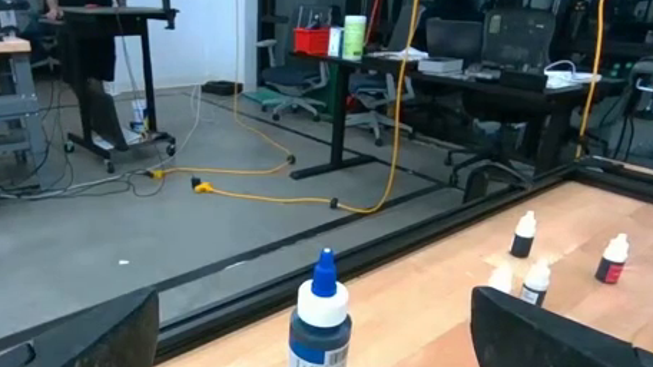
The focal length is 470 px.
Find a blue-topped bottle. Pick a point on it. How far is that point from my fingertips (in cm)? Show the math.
Where the fingertips would meet: pixel (317, 311), depth: about 11.0 cm
Blue-topped bottle: pixel (317, 346), depth: about 24.8 cm
Forward = object depth - fingertip depth = 24.8 - 11.0 = 13.8 cm
Right of the fingertips: about 1.3 cm
Down from the fingertips: about 4.3 cm
Distance = sqrt(forward^2 + right^2 + down^2) = sqrt(13.8^2 + 1.3^2 + 4.3^2) = 14.5 cm
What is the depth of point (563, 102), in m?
1.894
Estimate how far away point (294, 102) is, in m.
3.841
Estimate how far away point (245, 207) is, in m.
2.515
